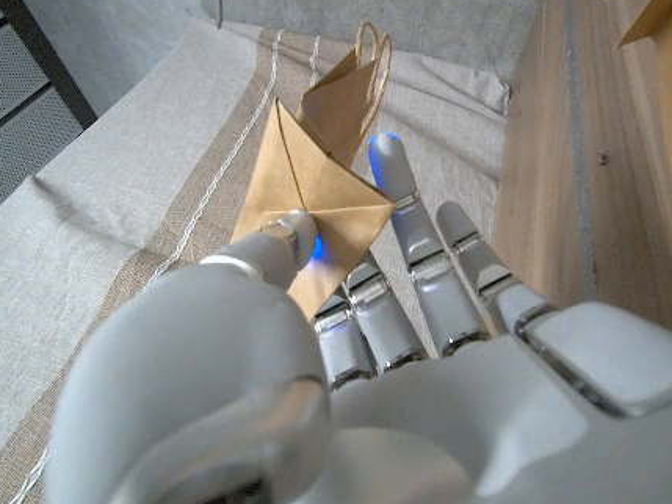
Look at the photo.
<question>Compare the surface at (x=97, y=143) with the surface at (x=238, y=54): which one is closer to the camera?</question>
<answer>the surface at (x=97, y=143)</answer>
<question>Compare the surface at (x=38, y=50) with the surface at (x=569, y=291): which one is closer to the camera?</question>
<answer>the surface at (x=569, y=291)</answer>
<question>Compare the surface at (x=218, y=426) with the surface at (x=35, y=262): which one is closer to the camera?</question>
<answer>the surface at (x=218, y=426)</answer>
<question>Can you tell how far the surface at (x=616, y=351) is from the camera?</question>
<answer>6.1cm</answer>
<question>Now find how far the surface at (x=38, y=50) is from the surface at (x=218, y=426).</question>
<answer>173.6cm</answer>
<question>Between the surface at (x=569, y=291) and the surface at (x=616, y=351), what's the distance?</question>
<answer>26.6cm</answer>
